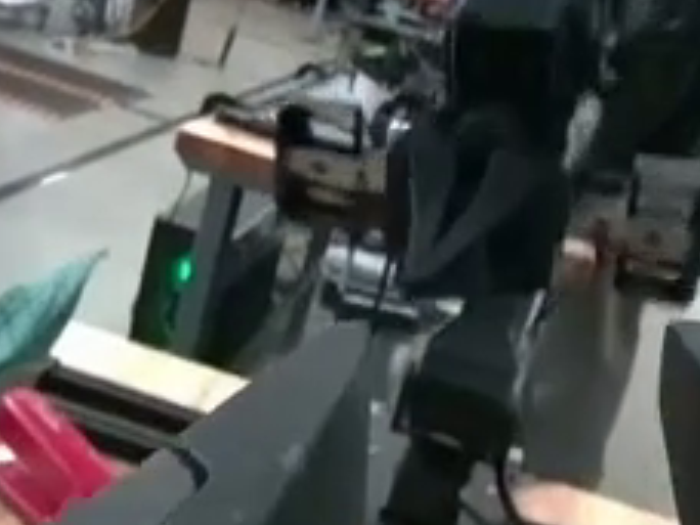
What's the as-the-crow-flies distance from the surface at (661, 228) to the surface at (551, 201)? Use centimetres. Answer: About 5.1 cm.
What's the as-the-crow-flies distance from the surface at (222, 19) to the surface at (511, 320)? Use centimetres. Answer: About 514.1 cm.
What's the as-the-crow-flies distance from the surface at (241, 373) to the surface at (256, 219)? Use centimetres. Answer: About 45.8 cm.
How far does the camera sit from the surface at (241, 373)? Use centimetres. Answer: About 253.5 cm.
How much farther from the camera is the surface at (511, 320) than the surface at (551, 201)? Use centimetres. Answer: About 31.5 cm.
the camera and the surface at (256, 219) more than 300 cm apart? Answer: No.
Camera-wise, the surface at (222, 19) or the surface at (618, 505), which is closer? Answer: The surface at (618, 505).
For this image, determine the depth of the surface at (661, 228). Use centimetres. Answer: About 40.7 cm.
